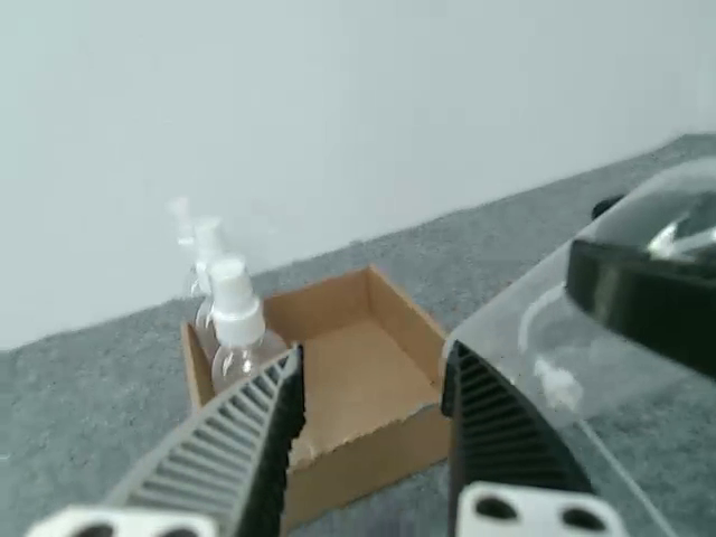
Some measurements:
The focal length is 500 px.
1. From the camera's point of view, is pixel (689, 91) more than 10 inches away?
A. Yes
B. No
A.
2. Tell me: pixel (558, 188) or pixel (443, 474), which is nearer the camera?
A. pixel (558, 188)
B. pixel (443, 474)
B.
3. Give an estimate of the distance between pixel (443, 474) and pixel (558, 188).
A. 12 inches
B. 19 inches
B.
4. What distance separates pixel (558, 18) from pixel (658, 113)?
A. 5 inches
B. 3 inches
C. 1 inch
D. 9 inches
D.
